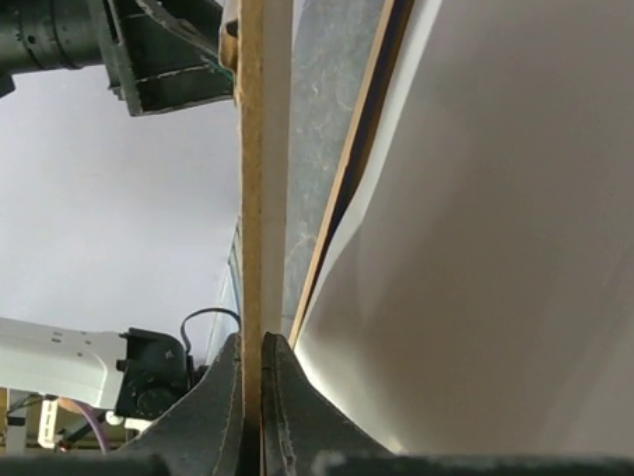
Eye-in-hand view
Input: Depth reading at point (x=147, y=107)? Report lengths in cm. Digits only.
Output: 40.1
Input: At what distance from the camera does point (x=563, y=18) appear? Report lengths in cm. Digits only.
Output: 26.1
Input: State how much farther from the camera point (x=139, y=280) is than point (x=388, y=101). Report lengths in cm. Digits only.
Output: 47.5
Input: Along the viewing direction, how far away is point (x=472, y=325)? Report lengths in cm. Digits only.
Output: 29.0
Input: Please report the distance between the lens and point (x=217, y=345). Report lengths in cm. Digits only.
Output: 89.2
Input: Depth of point (x=532, y=79) from the viewer? Report lengths in cm. Digits only.
Output: 27.5
